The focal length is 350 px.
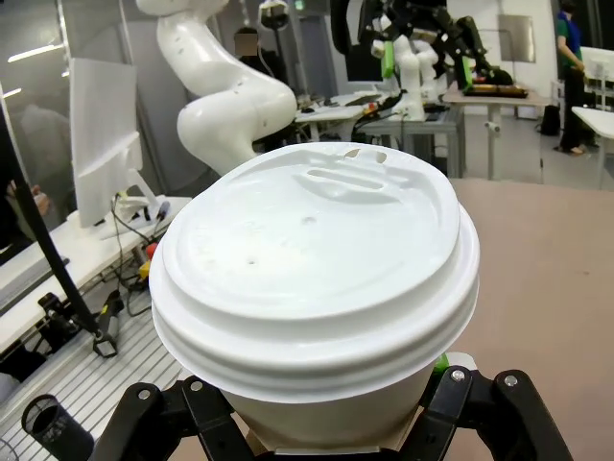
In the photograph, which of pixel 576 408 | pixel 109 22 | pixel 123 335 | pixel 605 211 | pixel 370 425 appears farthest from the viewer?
pixel 109 22

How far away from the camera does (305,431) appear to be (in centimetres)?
8.2

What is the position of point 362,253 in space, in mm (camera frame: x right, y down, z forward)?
(12, 3, 76)

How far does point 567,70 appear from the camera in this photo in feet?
9.000

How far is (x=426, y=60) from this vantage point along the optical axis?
224.4 cm

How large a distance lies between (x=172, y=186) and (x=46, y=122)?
5.496 feet

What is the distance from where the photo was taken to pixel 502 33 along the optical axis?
4.342 m

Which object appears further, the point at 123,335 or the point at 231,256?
the point at 123,335

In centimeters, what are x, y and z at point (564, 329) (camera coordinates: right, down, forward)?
(28.4, 10.0, 30.3)

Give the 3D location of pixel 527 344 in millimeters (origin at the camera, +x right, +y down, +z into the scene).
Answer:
(230, 110, 305)

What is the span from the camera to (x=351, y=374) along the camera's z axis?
6.3cm

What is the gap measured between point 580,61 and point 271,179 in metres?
4.277

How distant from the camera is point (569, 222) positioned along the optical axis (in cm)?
47.8

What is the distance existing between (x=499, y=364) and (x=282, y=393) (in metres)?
0.314

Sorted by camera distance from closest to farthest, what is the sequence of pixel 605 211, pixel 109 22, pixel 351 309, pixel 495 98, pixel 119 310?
pixel 351 309 → pixel 605 211 → pixel 119 310 → pixel 495 98 → pixel 109 22

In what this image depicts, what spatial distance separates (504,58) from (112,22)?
556.4cm

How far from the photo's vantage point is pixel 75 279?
2.287 feet

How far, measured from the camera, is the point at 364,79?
273.1 centimetres

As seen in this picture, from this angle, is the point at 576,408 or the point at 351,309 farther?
the point at 576,408

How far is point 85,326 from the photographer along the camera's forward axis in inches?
19.92

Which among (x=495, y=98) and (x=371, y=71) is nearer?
(x=495, y=98)

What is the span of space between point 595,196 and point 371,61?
244.7 cm

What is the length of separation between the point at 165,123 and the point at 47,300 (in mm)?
3302
